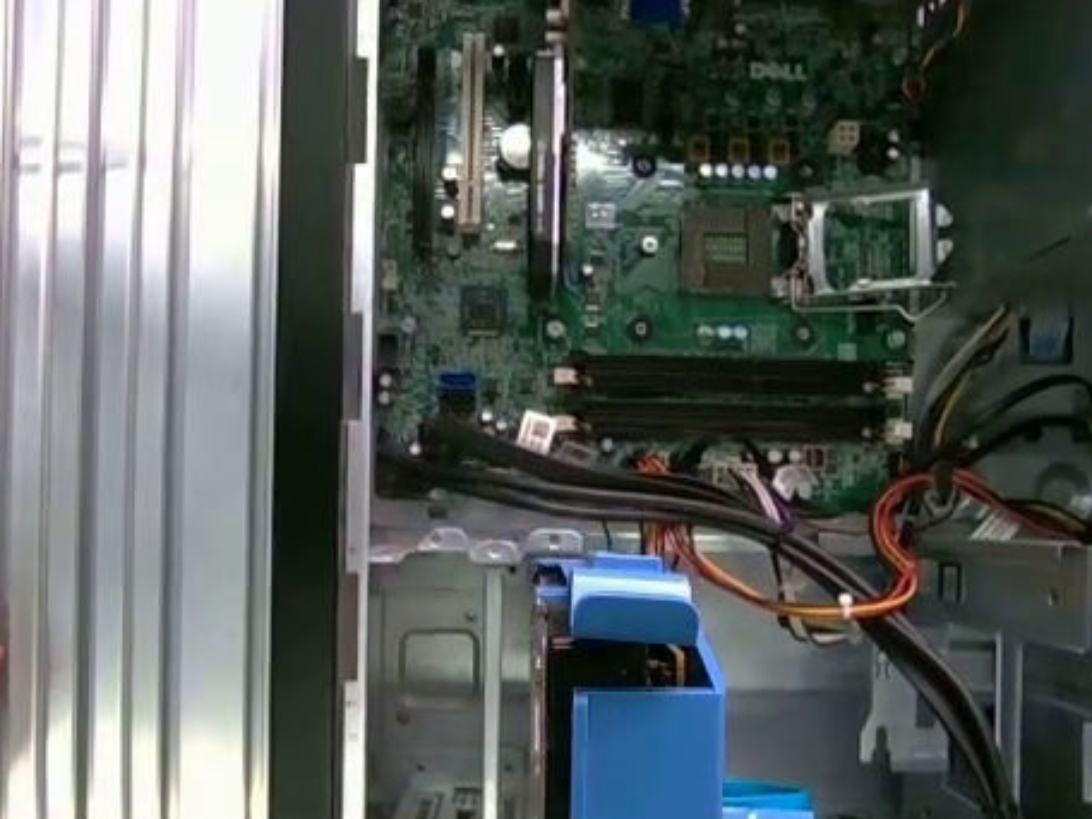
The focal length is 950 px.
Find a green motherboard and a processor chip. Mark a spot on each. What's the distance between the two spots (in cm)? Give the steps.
Green motherboard: pixel (658, 231), depth ≈ 43.2 cm
Processor chip: pixel (728, 238), depth ≈ 43.2 cm
Difference across the image ≈ 3.2 cm
Depth difference = 43.2 − 43.2 = 0.0 cm
Total distance = √(difference across the image² + depth difference²) = √(3.2² + 0.0²) = 3.2 cm
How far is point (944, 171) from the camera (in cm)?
41.7
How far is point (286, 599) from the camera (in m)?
0.271
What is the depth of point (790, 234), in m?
0.434
